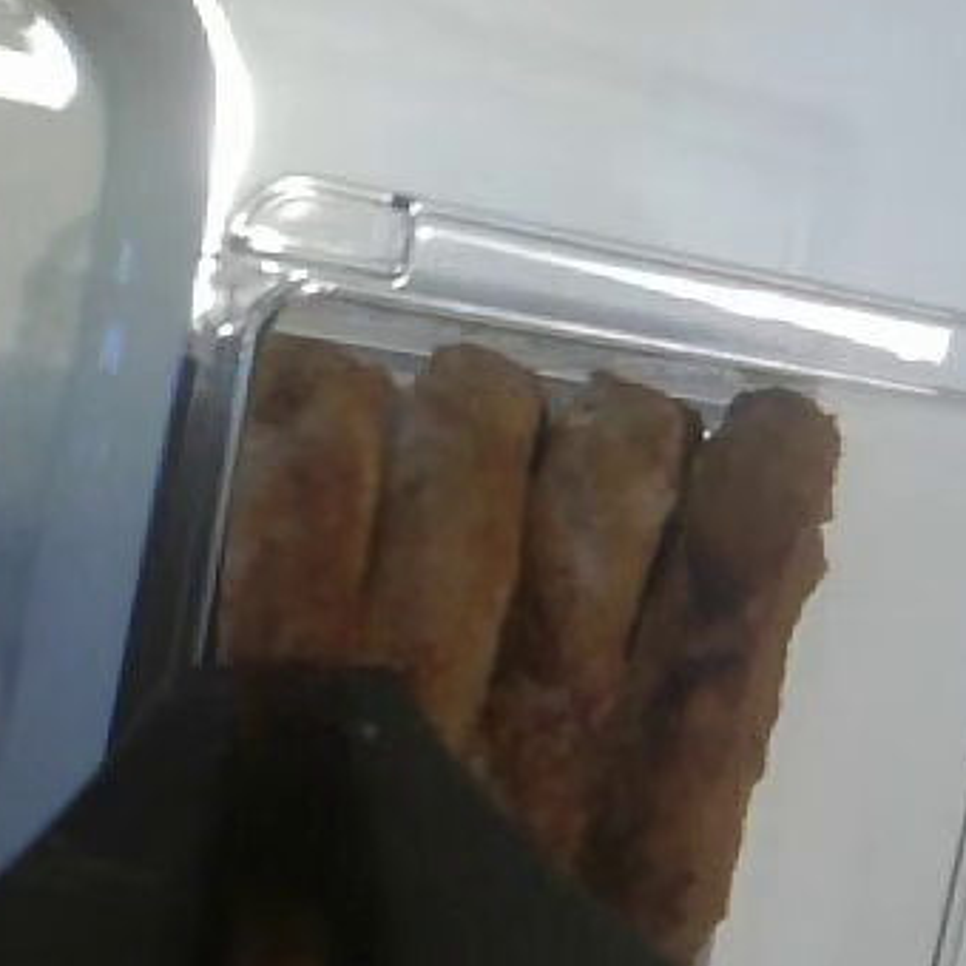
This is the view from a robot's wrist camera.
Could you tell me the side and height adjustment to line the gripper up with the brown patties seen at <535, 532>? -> Right 1.2 inches; up 0.2 inches.
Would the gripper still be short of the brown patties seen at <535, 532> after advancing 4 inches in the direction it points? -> Nope.
